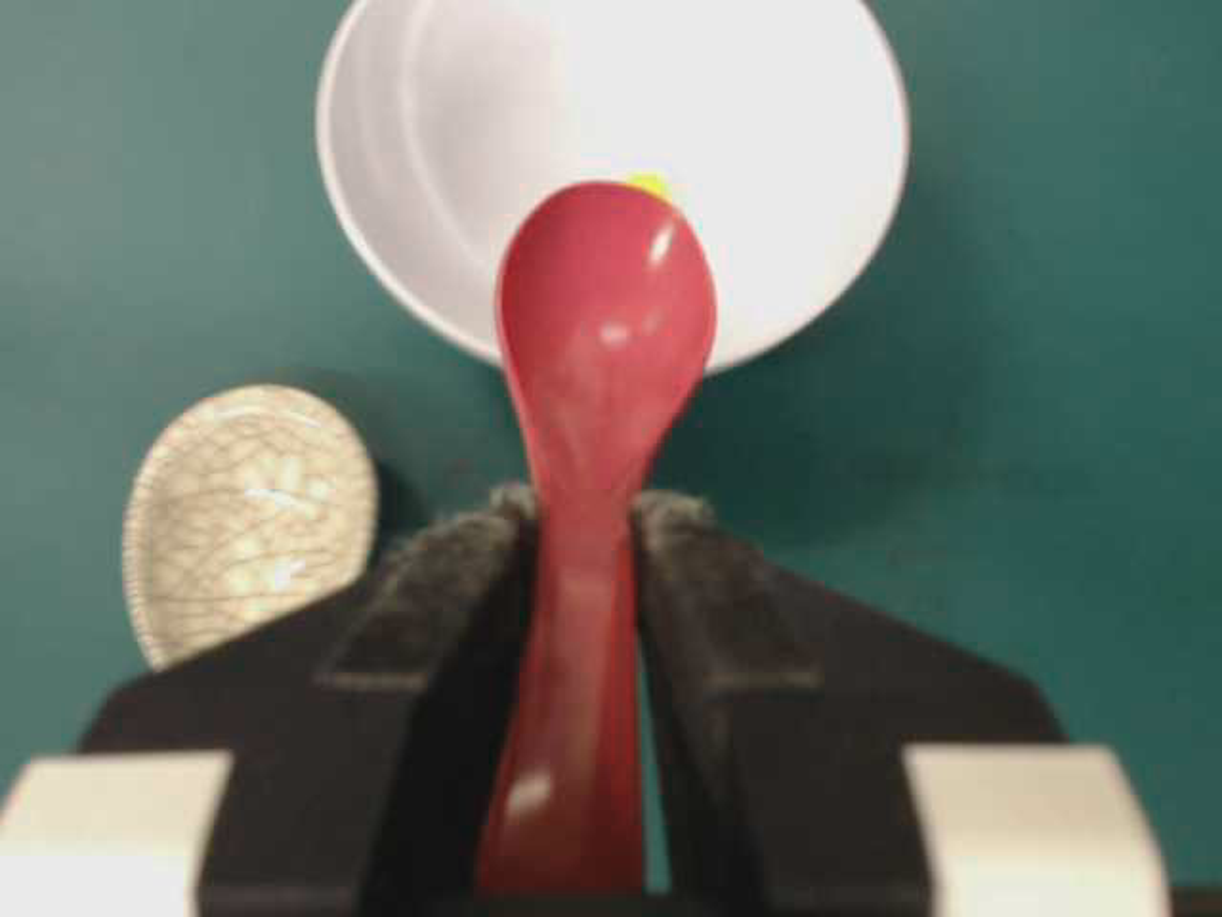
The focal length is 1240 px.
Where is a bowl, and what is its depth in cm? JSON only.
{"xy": [760, 109], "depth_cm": 37.4}
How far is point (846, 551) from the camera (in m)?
0.36
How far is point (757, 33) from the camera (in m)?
0.36
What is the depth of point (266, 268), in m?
0.38
